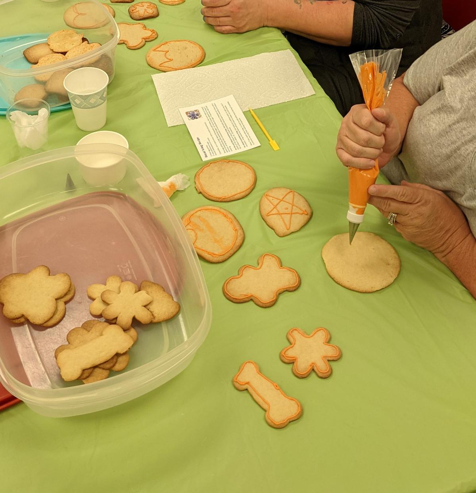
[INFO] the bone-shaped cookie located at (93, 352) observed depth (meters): 0.814
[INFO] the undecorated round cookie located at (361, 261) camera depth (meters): 0.951
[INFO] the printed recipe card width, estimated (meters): 0.113
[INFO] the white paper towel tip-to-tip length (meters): 0.256
